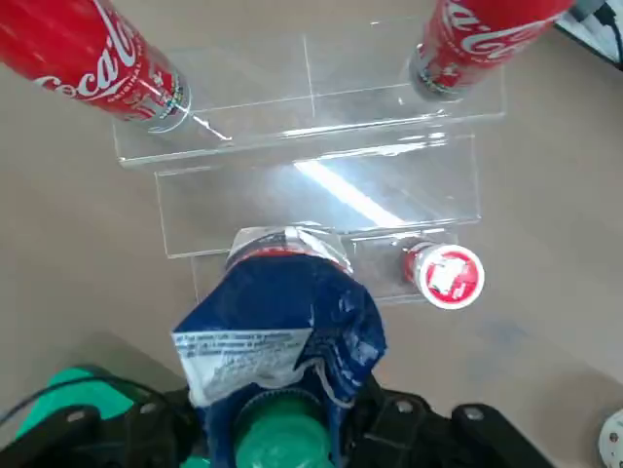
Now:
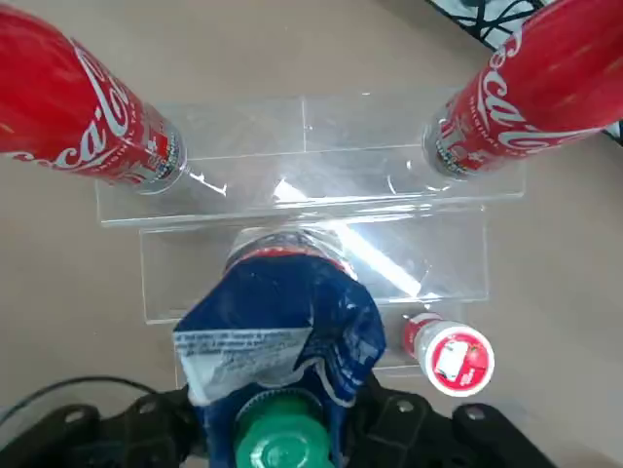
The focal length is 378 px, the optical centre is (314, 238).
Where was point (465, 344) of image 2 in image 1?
[457, 261]
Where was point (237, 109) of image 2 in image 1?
[233, 49]
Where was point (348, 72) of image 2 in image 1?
[342, 15]
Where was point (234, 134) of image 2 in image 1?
[232, 72]
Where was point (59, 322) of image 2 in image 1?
[92, 268]
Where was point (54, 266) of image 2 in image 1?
[82, 218]
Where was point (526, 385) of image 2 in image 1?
[523, 309]
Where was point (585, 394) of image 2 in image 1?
[580, 315]
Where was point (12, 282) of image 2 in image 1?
[47, 234]
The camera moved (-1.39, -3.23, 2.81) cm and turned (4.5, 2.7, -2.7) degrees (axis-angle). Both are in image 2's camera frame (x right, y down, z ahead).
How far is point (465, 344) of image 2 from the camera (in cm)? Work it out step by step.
Match in image 1: (457, 261)
Lens distortion: small
With the camera's turn undone = (457, 261) rotated by (-4.5, -2.7, 2.7) degrees = (436, 297)
Disparity in y = 297 - 344 = -47 px
Pixels from centre = 297 - 238 = 59 px
Depth = (focal length * move down - pixels from centre * move ahead) / disparity = (378 * (-3.23) - 59 * 2.81) / (-47) = (-1220.94 - 165.79) / (-47) = -1386.73 / (-47) = 29.5 cm
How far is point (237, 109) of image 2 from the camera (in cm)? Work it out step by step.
Match in image 1: (233, 49)
Lens distortion: small
With the camera's turn undone = (233, 49) rotated by (-4.5, -2.7, 2.7) degrees = (226, 79)
Disparity in y = 79 - 109 = -30 px
Pixels from centre = 79 - 238 = -159 px
Depth = (focal length * move down - pixels from centre * move ahead) / disparity = (378 * (-3.23) - (-159) * 2.81) / (-30) = (-1220.94 - (-446.79)) / (-30) = -774.15 / (-30) = 25.8 cm
